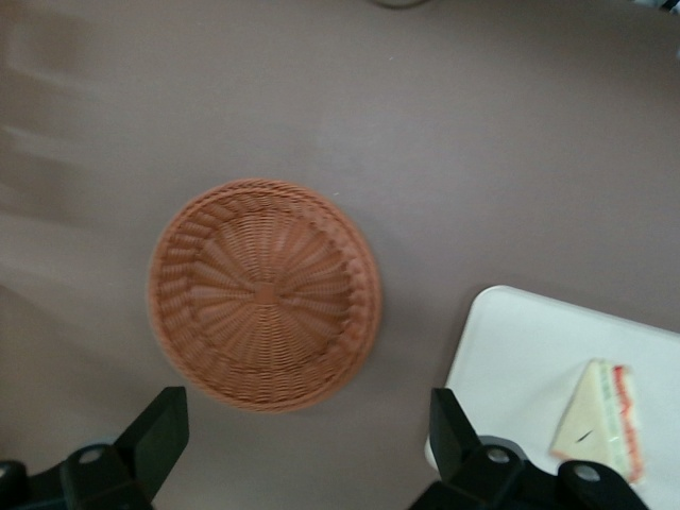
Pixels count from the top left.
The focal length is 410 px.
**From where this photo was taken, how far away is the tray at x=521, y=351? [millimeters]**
Roughly 539 mm.

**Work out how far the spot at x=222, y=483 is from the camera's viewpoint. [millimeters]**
Roughly 596 mm.

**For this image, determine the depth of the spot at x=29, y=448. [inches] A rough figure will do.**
Approximately 24 in.

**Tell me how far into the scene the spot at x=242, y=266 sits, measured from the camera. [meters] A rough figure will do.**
Looks like 0.55 m.

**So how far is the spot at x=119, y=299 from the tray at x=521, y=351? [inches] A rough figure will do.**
roughly 22 in

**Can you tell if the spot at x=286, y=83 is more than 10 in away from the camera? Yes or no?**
Yes.

